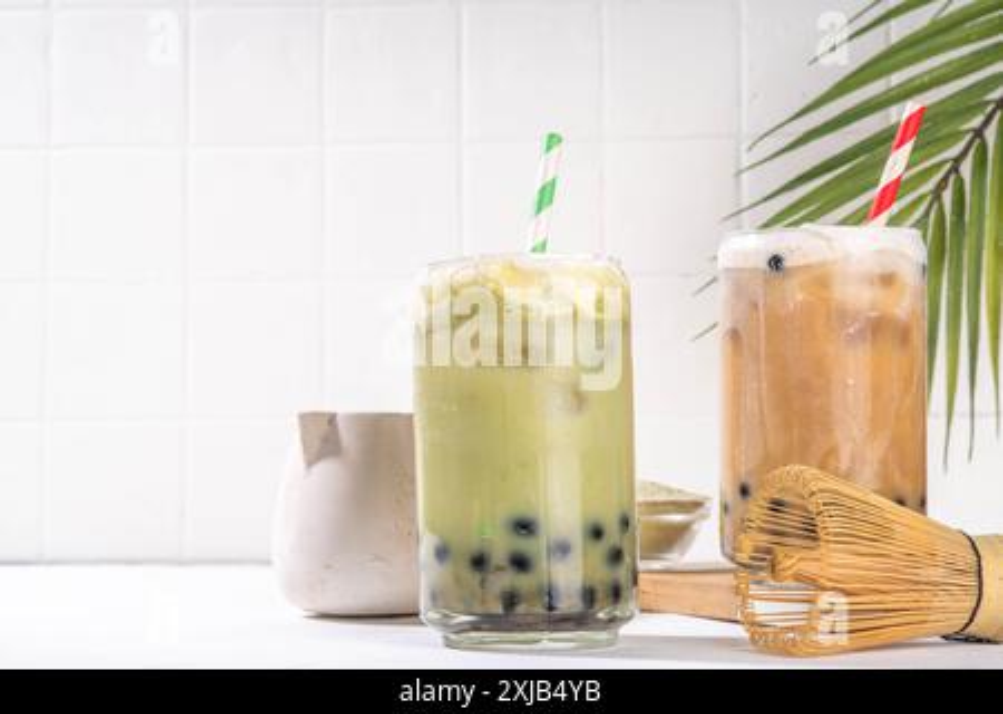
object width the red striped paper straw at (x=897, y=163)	0.007 m.
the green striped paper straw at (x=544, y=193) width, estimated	0.006 m.
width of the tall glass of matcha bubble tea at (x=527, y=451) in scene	0.071 m.
